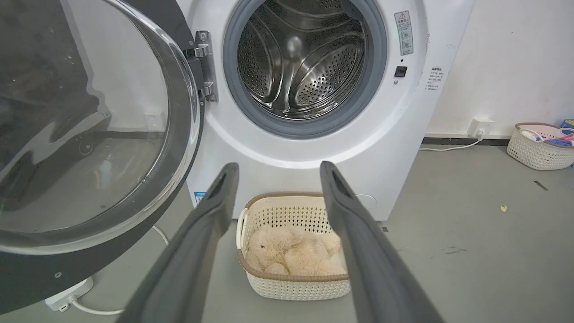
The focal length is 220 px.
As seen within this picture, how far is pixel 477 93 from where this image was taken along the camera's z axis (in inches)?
39.87

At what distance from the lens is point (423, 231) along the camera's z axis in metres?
0.704

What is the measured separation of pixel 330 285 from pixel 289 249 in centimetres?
11.9

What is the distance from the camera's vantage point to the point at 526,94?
1.009 metres

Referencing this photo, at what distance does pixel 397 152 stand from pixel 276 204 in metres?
0.346

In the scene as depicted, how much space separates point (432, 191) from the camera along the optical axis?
863 millimetres

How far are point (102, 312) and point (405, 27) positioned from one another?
35.36 inches

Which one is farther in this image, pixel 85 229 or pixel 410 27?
pixel 410 27

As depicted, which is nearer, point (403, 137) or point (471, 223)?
point (403, 137)

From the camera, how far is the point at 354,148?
1.821 feet

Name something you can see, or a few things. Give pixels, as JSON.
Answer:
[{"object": "door", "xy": [89, 135]}]

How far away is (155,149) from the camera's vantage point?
0.365m

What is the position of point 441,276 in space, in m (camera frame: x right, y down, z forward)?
(0.421, 0.327, 0.577)

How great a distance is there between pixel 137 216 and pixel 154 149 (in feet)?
0.396

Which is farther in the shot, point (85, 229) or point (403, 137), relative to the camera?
point (403, 137)

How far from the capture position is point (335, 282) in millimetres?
441

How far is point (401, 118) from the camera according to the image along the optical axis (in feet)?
1.631

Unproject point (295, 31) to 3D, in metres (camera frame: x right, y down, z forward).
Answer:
(0.034, -0.426, 0.746)
